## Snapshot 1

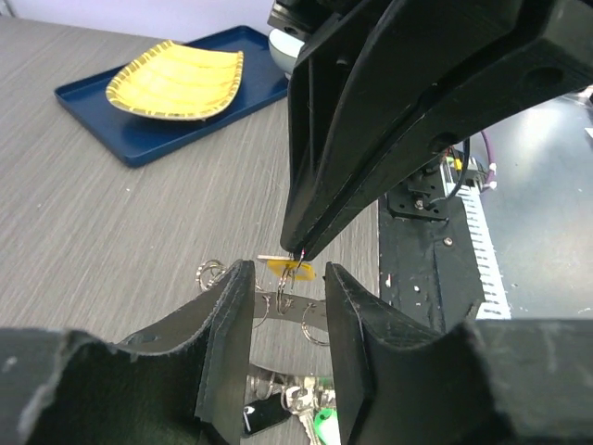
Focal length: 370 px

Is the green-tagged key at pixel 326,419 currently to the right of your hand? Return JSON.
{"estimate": true}
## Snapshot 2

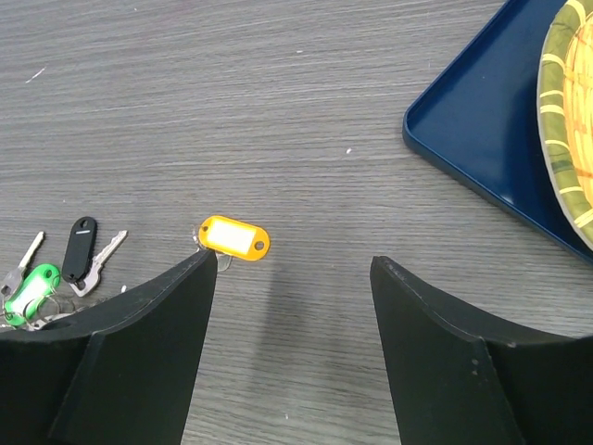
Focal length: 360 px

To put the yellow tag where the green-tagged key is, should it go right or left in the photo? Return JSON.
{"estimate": "left"}
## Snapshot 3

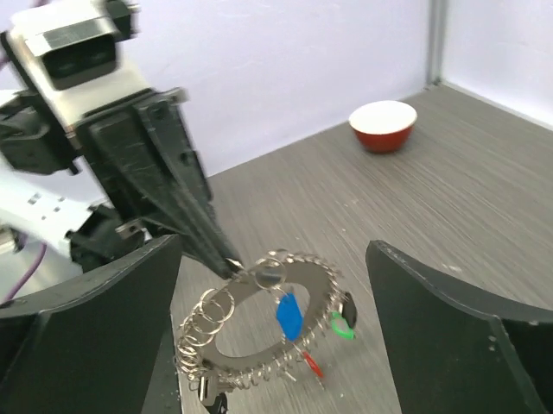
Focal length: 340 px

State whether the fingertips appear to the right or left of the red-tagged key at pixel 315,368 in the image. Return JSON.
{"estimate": "left"}
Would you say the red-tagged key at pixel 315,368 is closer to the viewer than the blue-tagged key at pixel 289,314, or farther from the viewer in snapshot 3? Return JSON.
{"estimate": "farther"}
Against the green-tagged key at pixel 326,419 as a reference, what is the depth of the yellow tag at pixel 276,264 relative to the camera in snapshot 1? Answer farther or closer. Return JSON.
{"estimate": "closer"}
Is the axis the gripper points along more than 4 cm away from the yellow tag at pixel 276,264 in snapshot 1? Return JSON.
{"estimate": false}
